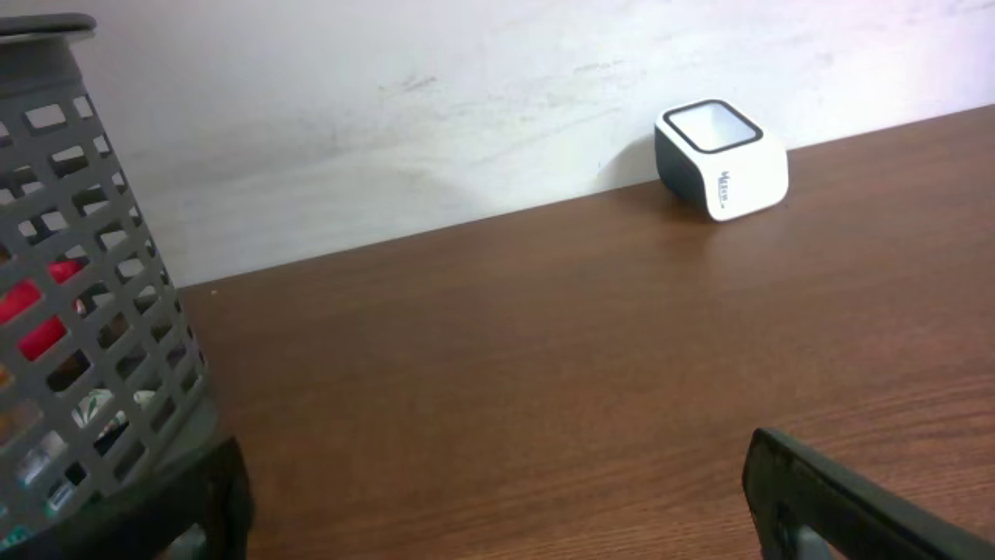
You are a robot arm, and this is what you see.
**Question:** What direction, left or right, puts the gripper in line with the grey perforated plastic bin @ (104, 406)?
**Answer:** For the grey perforated plastic bin @ (104, 406), it's left.

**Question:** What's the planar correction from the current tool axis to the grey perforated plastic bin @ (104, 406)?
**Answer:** The alignment correction needed for the grey perforated plastic bin @ (104, 406) in the gripper frame is 22 centimetres to the left and 11 centimetres down.

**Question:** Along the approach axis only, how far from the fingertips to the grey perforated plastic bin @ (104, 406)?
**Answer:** Close to 15 centimetres.

